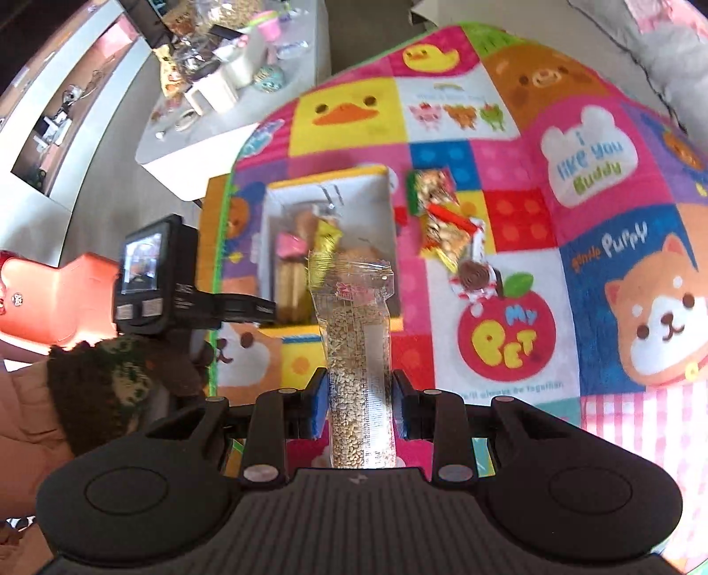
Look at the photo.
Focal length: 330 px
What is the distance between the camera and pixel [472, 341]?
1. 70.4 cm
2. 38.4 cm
2
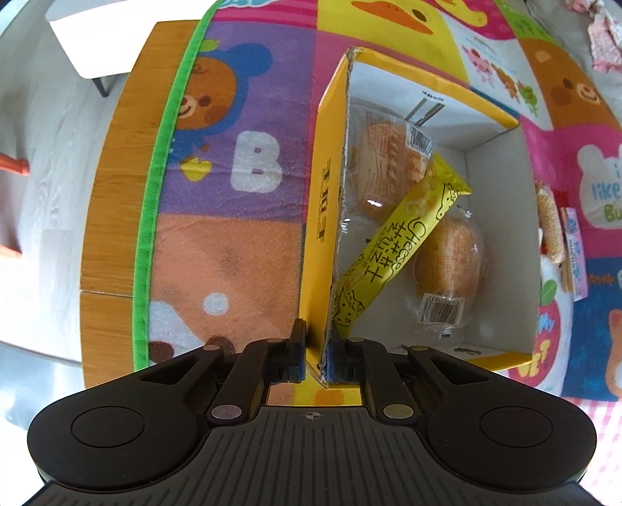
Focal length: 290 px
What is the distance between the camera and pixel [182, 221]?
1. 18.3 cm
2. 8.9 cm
1
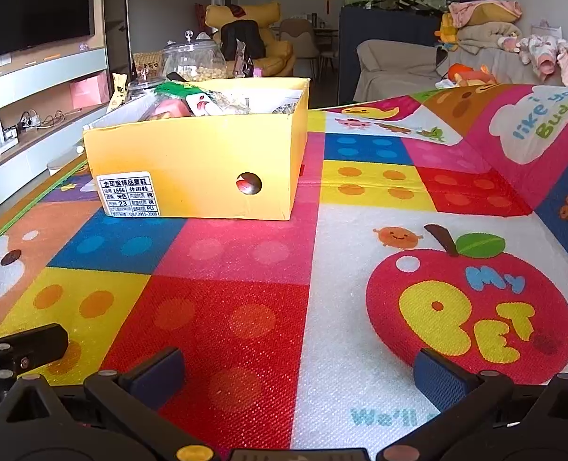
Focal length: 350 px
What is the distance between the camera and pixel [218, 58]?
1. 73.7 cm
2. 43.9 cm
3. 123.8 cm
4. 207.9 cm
3
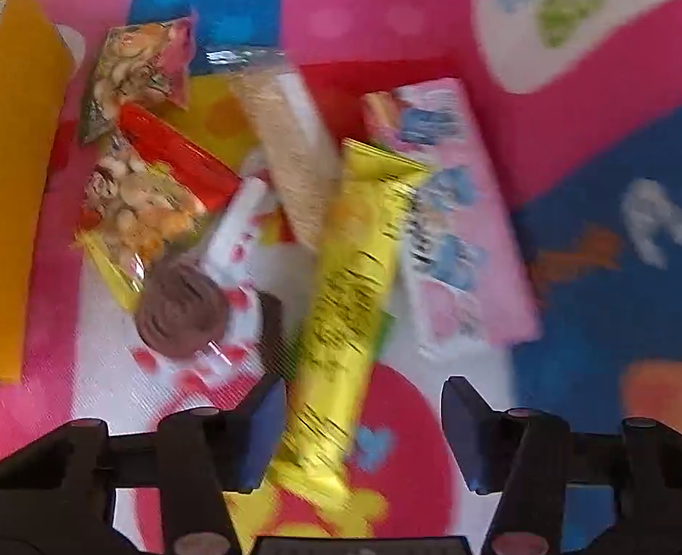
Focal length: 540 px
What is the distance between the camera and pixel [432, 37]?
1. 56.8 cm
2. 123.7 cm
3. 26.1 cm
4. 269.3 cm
3
